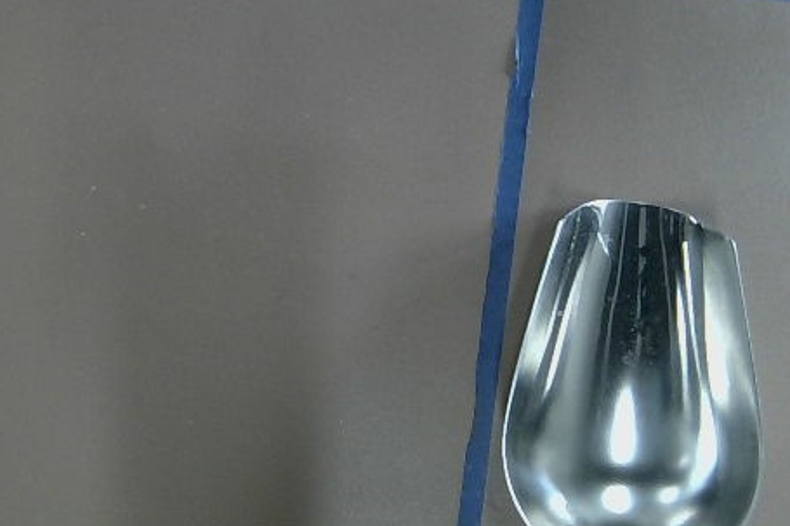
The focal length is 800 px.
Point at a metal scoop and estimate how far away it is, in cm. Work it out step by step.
Pixel: (632, 433)
Edges: (504, 442), (759, 442)
Size in pixels = 759 - 504 = 255 px
Real size ≈ 10.0 cm
Depth = focal length * real size / size in pixels = 800 * 10.0 / 255 = 31.4 cm
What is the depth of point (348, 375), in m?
0.353
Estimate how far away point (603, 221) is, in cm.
33.5
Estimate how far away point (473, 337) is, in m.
0.349
